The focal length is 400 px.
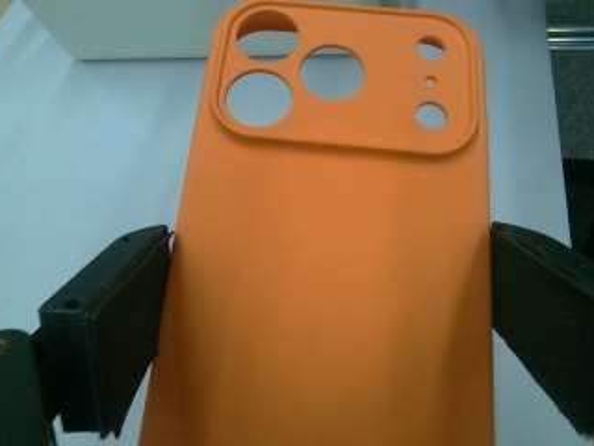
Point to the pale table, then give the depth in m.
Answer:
(32, 175), 0.292 m

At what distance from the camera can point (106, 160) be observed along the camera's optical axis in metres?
0.288

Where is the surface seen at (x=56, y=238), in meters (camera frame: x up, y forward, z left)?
(-0.010, 0.262, 0.160)

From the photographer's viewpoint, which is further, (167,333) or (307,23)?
(307,23)

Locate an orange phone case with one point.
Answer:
(329,270)

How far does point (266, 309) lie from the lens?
85 mm

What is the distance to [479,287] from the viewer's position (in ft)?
0.286

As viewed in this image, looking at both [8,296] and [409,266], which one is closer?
[409,266]

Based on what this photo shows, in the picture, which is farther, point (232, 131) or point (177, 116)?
point (177, 116)

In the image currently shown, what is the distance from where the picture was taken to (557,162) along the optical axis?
0.232 metres

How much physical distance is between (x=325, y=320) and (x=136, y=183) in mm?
227

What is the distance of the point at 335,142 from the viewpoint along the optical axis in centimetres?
9.5

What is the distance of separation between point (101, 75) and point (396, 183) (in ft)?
1.074

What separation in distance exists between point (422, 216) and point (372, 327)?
0.027m

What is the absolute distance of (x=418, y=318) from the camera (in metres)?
0.085

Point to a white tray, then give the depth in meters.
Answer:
(132,32), 0.304 meters

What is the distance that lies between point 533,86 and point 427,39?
196 millimetres

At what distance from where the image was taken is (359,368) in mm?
82

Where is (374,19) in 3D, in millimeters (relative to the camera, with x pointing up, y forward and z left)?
(53, 104, -20)

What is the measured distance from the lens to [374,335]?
8.3cm
